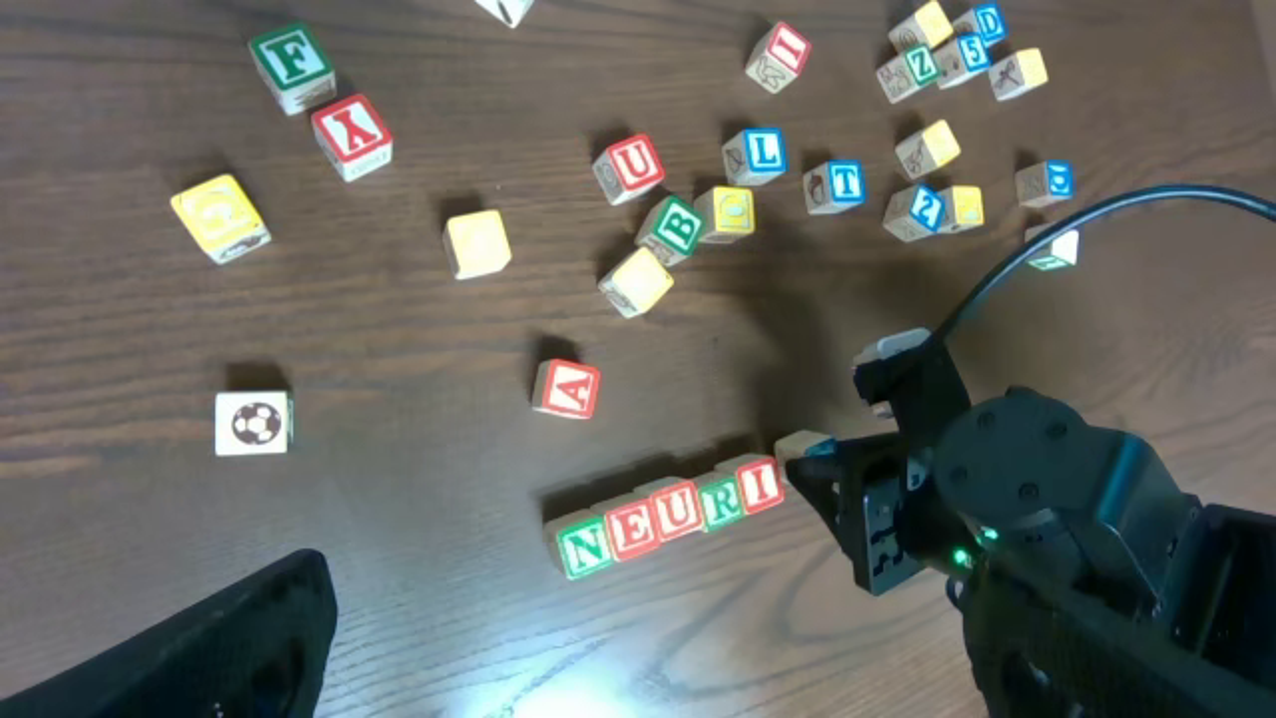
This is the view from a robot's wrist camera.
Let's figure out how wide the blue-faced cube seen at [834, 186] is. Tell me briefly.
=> About 1.7 inches across.
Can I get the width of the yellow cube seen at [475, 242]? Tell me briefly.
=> Looks like 1.3 inches.
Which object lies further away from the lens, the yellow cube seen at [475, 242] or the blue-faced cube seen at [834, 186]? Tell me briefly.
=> The blue-faced cube.
